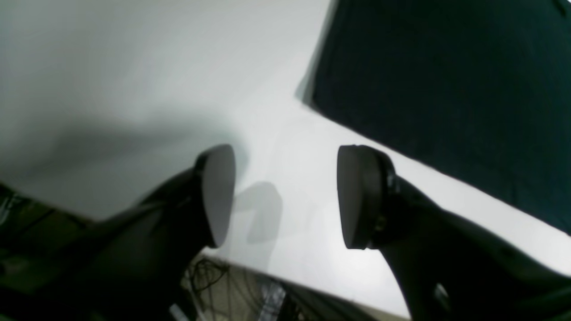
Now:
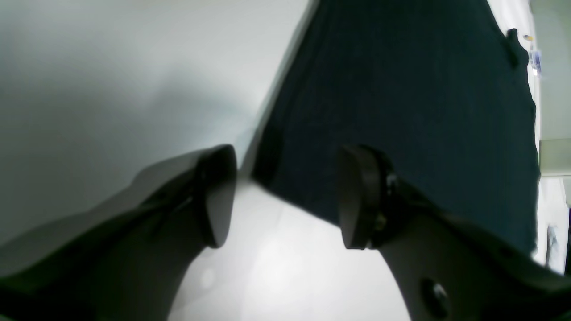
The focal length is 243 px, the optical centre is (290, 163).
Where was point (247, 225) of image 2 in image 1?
[310, 134]
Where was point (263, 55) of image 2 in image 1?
[307, 23]
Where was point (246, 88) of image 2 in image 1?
[297, 45]
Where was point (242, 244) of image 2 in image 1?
[308, 147]
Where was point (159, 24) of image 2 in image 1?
[241, 14]
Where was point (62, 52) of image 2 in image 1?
[197, 36]
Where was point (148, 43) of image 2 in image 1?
[237, 26]
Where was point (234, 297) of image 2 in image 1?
[306, 182]
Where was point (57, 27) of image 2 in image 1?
[194, 23]
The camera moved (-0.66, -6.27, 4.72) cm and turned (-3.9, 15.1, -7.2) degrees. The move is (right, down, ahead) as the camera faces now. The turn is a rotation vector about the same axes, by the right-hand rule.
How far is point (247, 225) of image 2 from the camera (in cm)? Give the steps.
In image 1: (310, 134)
Lens distortion: small
Corrected for the turn = (310, 134) rotated by (3.9, -15.1, 7.2) degrees = (250, 115)
Disparity in y = 115 - 225 = -110 px
Pixels from centre = 115 - 163 = -48 px
Depth = (focal length * move down - pixels from centre * move ahead) / disparity = (243 * (-6.27) - (-48) * 4.72) / (-110) = (-1523.61 - (-226.56)) / (-110) = -1297.05 / (-110) = 11.8 cm
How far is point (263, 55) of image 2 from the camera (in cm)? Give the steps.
In image 1: (307, 23)
Lens distortion: small
Corrected for the turn = (307, 23) rotated by (3.9, -15.1, 7.2) degrees = (261, -2)
Disparity in y = -2 - 55 = -57 px
Pixels from centre = -2 - 163 = -165 px
Depth = (focal length * move down - pixels from centre * move ahead) / disparity = (243 * (-6.27) - (-165) * 4.72) / (-57) = (-1523.61 - (-778.8)) / (-57) = -744.81 / (-57) = 13.1 cm
